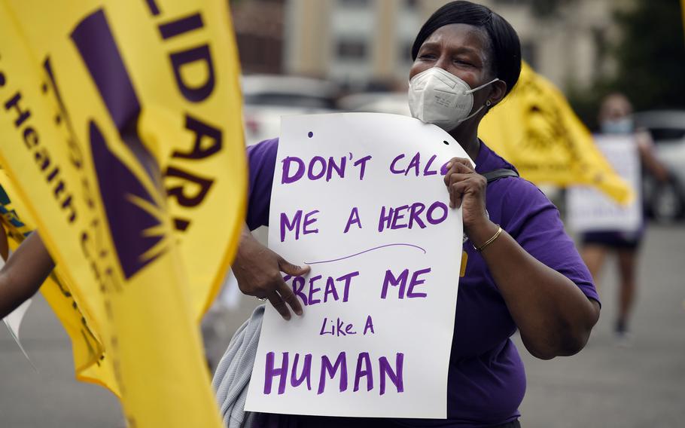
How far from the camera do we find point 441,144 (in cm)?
486

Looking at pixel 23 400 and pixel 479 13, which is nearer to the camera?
pixel 479 13

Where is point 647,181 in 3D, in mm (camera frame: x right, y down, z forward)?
(5663, -594, 40719)

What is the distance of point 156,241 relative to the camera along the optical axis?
3232 millimetres

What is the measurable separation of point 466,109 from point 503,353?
563 millimetres

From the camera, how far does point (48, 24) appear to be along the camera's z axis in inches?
136

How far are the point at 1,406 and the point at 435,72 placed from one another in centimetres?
752

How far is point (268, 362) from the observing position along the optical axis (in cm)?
482

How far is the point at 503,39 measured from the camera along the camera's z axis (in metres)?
5.11

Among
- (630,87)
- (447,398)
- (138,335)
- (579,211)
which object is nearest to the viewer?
(138,335)

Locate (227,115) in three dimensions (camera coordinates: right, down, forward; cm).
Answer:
(-17, -15, 331)

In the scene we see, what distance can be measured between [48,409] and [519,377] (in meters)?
7.40

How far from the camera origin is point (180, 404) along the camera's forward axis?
318 centimetres

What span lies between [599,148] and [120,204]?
1575 cm

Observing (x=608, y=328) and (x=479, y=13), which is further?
(x=608, y=328)

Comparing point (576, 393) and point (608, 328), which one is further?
point (608, 328)

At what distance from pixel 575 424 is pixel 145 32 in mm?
9202

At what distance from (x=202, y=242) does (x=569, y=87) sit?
61.7m

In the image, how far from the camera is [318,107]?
3894 cm

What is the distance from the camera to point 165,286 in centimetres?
321

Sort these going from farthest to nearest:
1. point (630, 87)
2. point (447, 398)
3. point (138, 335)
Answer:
1. point (630, 87)
2. point (447, 398)
3. point (138, 335)

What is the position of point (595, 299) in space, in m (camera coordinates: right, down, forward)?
(0.54, 0.18, 4.66)

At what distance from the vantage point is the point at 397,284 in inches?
187
